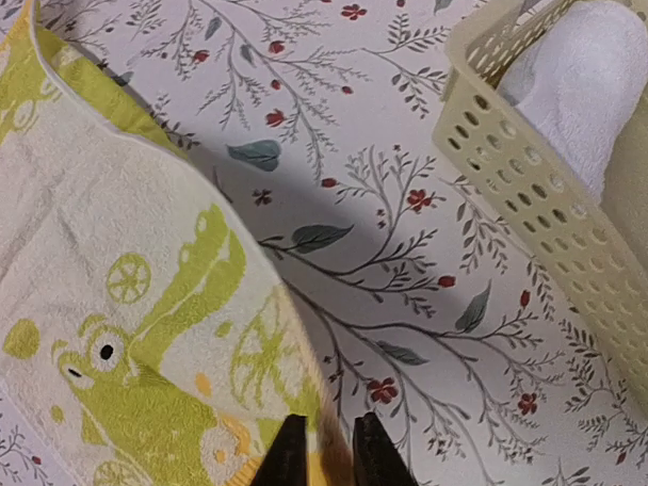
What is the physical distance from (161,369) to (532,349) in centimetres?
21.1

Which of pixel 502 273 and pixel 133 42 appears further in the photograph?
pixel 133 42

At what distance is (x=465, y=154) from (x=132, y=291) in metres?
0.20

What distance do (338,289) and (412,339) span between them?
48mm

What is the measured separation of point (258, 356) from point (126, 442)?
10.6cm

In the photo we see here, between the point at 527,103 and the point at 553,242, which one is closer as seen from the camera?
the point at 527,103

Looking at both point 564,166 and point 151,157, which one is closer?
point 564,166

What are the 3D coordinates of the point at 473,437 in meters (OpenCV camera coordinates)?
(0.085, 0.111, 0.176)

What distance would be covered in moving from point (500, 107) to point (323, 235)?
0.11 meters

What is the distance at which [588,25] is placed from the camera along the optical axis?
144mm

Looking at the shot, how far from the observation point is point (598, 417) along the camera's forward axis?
0.562 ft

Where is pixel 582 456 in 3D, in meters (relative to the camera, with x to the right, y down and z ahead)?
(0.170, 0.141, 0.168)

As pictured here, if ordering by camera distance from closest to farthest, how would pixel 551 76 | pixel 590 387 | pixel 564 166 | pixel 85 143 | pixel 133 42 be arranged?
pixel 564 166, pixel 551 76, pixel 590 387, pixel 85 143, pixel 133 42

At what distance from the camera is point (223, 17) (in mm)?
222

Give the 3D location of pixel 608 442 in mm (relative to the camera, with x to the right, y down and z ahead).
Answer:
(193, 136, 168)

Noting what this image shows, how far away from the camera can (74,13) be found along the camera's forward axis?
23.5 centimetres

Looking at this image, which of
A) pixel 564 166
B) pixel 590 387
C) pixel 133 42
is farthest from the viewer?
pixel 133 42

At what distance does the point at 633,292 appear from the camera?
0.12 metres

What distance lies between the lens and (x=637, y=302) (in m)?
0.12

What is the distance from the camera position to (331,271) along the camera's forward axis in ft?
0.63

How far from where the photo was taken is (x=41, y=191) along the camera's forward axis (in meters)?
0.19

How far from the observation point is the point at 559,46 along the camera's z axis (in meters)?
0.15

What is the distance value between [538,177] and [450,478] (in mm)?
169
